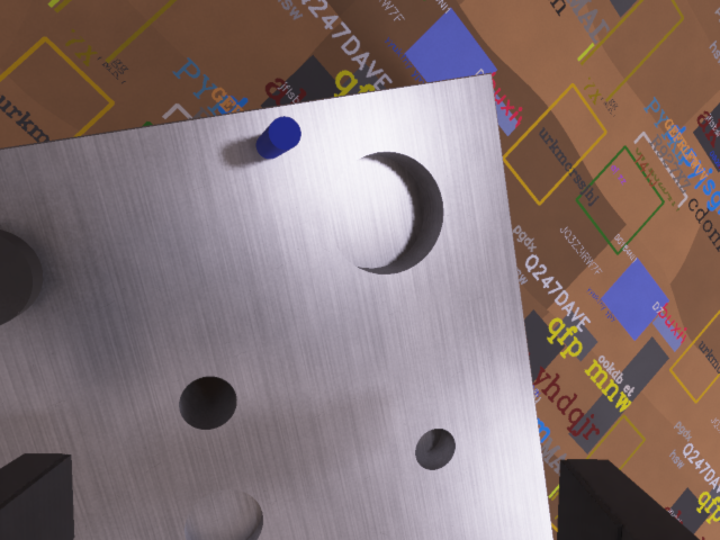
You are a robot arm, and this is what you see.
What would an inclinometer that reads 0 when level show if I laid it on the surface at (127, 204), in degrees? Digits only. 0
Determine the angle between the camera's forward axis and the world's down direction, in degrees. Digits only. 18
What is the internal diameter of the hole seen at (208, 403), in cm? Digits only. 1.8
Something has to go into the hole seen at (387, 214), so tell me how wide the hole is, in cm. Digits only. 4.1
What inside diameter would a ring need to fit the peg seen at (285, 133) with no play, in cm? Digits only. 0.8
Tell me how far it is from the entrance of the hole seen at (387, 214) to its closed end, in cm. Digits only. 1.7
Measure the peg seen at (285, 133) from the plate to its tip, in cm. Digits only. 3.4
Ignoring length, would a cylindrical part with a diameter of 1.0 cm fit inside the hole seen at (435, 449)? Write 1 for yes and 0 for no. 1
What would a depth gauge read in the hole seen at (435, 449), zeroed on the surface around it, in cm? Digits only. 1.2
